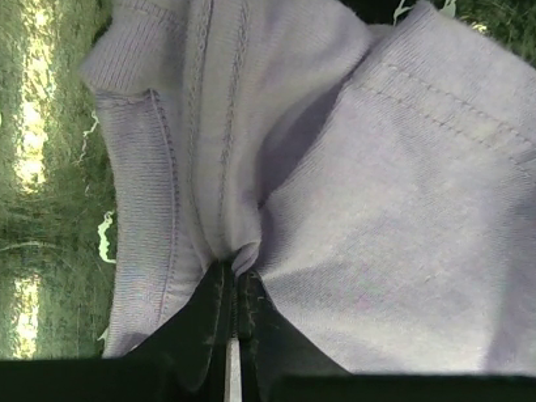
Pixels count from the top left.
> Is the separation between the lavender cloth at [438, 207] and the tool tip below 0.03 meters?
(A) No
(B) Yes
A
